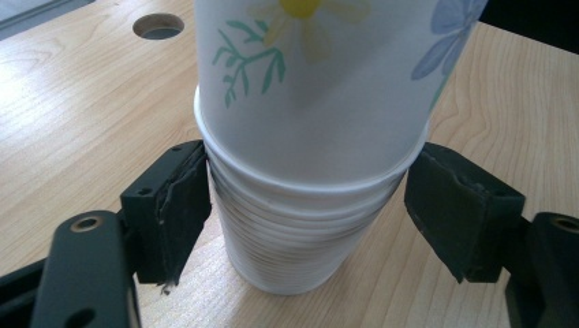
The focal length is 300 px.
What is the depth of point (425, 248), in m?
0.183
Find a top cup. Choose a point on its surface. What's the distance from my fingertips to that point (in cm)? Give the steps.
Where the fingertips would meet: pixel (316, 169), depth ≈ 11.2 cm
Top cup: pixel (324, 71), depth ≈ 5.0 cm
Forward = object depth - fingertip depth = 5.0 - 11.2 = -6.2 cm
Right of the fingertips ≈ -0.4 cm
Down from the fingertips ≈ -1.8 cm
Distance = √(forward² + right² + down²) = √((-6.2)² + (-0.4)² + (-1.8)²) = 6.5 cm
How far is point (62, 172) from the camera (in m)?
0.190
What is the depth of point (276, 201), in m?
0.075
